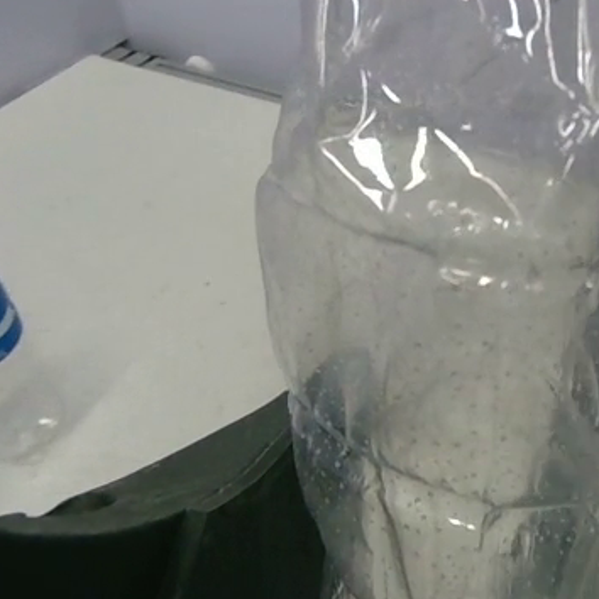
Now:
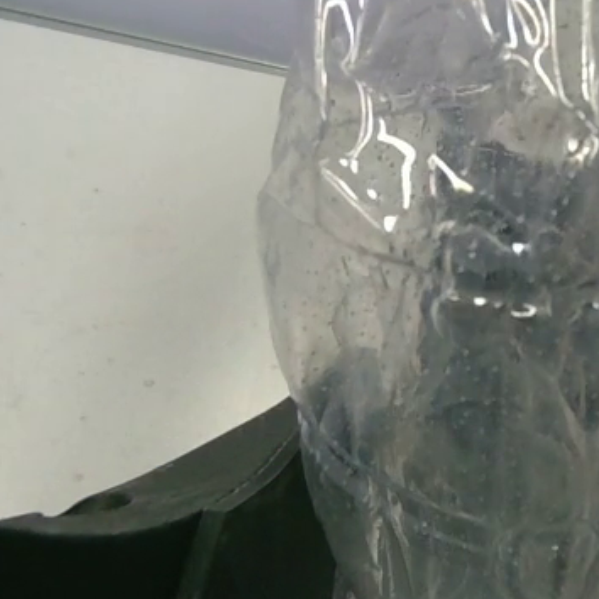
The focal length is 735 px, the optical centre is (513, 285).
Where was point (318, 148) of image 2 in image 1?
moved
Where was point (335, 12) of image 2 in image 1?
moved
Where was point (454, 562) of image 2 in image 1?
moved
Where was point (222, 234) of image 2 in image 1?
hidden
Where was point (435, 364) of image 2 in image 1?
moved
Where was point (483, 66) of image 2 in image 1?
moved
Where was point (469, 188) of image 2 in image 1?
moved
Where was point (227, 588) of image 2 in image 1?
on the gripper
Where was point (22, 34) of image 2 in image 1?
[274, 111]
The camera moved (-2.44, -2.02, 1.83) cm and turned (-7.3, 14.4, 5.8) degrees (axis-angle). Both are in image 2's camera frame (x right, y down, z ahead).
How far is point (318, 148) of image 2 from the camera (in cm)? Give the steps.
Same point in image 1: it moved, so can't triangulate
Depth ≈ 8.5 cm
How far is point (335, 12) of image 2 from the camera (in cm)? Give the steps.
Same point in image 1: it moved, so can't triangulate
Depth ≈ 8.4 cm
